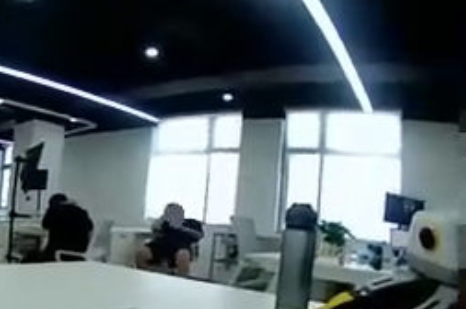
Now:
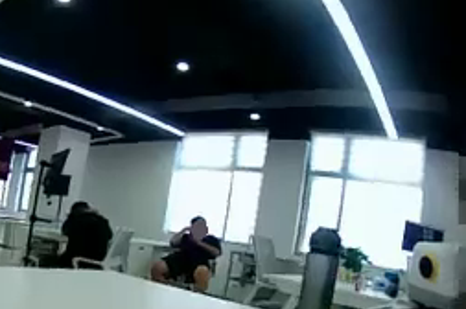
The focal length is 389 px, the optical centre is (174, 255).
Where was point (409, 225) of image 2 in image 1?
[390, 196]
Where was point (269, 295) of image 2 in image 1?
[255, 274]
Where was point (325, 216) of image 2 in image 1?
[304, 192]
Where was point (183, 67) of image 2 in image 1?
[152, 52]
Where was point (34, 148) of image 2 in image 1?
[9, 144]
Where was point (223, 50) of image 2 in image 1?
[191, 33]
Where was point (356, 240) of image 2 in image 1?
[337, 214]
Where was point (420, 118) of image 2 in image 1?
[395, 90]
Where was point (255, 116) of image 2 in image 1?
[227, 97]
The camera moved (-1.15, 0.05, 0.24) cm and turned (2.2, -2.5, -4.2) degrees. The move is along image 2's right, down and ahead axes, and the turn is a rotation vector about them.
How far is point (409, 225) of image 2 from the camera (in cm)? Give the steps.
Same point in image 1: (390, 196)
Lens distortion: too large to triangulate
Depth: about 370.4 cm
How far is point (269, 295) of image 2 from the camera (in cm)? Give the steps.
Same point in image 1: (255, 274)
Lens distortion: small
Corrected for the turn = (255, 274) rotated by (-2.2, 2.5, 4.2) degrees = (271, 296)
Disparity in x = 271 - 269 = 2 px, too small to triangulate
Depth: about 265.1 cm
